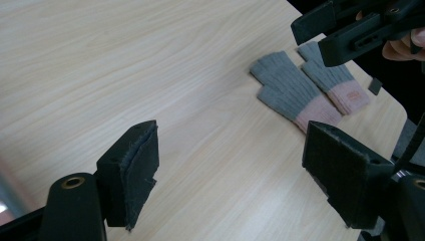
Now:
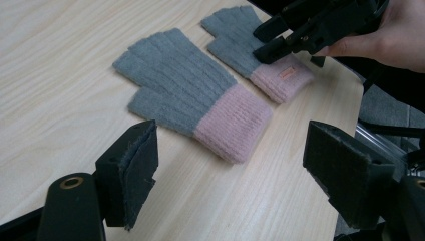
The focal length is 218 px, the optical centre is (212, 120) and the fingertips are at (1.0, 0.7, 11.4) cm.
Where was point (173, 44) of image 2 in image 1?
[282, 61]
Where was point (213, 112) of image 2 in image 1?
[306, 109]
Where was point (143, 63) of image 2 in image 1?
[266, 71]
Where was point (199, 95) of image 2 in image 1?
[298, 97]
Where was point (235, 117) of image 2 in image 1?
[319, 115]
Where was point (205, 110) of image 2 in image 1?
[302, 107]
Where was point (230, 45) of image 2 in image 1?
[316, 68]
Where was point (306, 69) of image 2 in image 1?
[365, 95]
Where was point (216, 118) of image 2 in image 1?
[308, 112]
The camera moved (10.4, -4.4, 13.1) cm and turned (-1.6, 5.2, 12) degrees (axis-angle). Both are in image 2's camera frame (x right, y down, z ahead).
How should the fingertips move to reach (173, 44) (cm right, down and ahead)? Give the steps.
In image 1: (282, 61)
Lens distortion: small
Corrected for the turn = (282, 61) rotated by (1.6, -5.2, -12) degrees = (247, 45)
Shift in x = 247 - 173 = 74 px
Pixels from centre = 247 - 212 = 35 px
Depth = (focal length * move right - pixels from centre * move ahead) / shift = (218 * 10.4 - 35 * 13.1) / 74 = (2267.2 - 458.5) / 74 = 1808.7 / 74 = 24.4 cm
Right of the camera = (x - centre x) * depth / focal length = (173 - 212) * 24.4 / 218 = -4.4 cm
Down from the camera = (y - centre y) * depth / focal length = (44 - 120) * 24.4 / 218 = -8.5 cm
From the fingertips = (right, down, depth) - fingertips = (-4.4, -8.5, 24.4) - (1.0, 0.7, 11.4) = (-5.4, -9.2, 13.0) cm
Between the fingers? no
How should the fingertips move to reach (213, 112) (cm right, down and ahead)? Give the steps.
In image 1: (306, 109)
Lens distortion: small
Corrected for the turn = (306, 109) rotated by (1.6, -5.2, -12) degrees = (279, 87)
Shift in x = 279 - 213 = 66 px
Pixels from centre = 279 - 212 = 67 px
Depth = (focal length * move right - pixels from centre * move ahead) / shift = (218 * 10.4 - 67 * 13.1) / 66 = (2267.2 - 877.7) / 66 = 1389.5 / 66 = 21.1 cm
Right of the camera = (x - centre x) * depth / focal length = (213 - 212) * 21.1 / 218 = 0.1 cm
Down from the camera = (y - centre y) * depth / focal length = (112 - 120) * 21.1 / 218 = -0.8 cm
From the fingertips = (right, down, depth) - fingertips = (0.1, -0.8, 21.1) - (1.0, 0.7, 11.4) = (-0.9, -1.5, 9.7) cm
Between the fingers? no
